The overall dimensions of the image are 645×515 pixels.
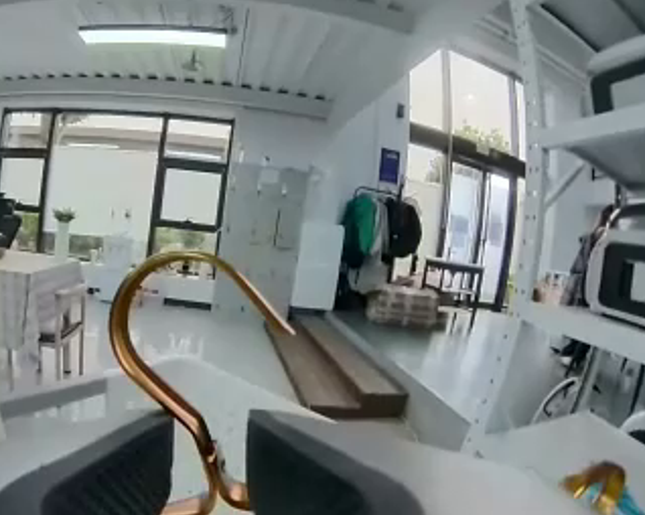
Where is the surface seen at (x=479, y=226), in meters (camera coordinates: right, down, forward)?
(2.219, -0.423, 4.387)

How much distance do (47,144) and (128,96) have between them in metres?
1.32

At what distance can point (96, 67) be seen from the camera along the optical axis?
242.0 cm

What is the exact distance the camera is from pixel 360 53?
8.543 ft

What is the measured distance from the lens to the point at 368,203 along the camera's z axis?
3476 millimetres

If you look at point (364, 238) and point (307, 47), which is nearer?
point (307, 47)

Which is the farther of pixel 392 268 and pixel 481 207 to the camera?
pixel 481 207

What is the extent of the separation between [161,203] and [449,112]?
13.499 ft

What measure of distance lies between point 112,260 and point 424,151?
4.22 m

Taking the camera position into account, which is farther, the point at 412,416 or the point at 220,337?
the point at 220,337

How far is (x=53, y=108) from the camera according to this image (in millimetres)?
2713

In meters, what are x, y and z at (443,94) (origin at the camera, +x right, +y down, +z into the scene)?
(1.818, -2.250, 4.207)

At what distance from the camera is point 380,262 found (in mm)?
3506

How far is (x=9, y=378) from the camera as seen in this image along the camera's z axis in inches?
42.30

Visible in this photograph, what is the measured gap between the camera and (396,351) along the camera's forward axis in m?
2.37

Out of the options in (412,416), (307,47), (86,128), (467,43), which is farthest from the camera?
(467,43)

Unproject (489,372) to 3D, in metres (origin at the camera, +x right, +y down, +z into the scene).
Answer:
(1.271, 0.820, 2.237)

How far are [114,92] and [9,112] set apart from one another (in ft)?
5.84

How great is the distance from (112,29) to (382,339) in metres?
3.15

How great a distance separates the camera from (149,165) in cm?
327.2

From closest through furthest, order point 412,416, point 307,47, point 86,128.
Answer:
point 412,416 < point 307,47 < point 86,128

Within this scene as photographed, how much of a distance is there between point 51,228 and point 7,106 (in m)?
1.91

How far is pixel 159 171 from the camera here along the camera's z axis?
10.875 feet
